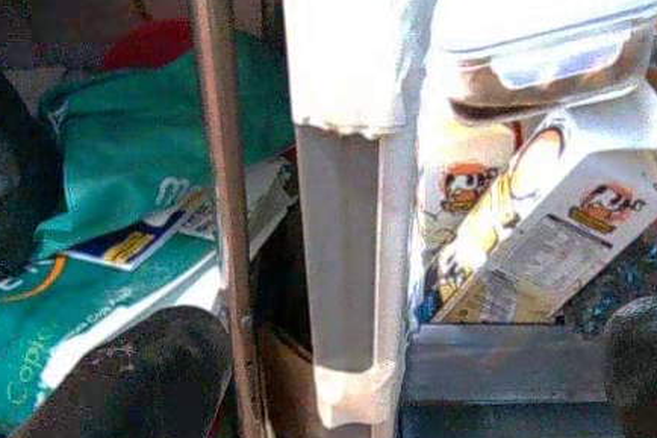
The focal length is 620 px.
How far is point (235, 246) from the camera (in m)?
0.43
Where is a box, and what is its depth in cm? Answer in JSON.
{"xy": [585, 187], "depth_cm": 34.5}
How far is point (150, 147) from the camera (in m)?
0.47
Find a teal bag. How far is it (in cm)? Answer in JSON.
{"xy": [126, 126], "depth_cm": 48.4}
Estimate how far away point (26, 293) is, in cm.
45.1
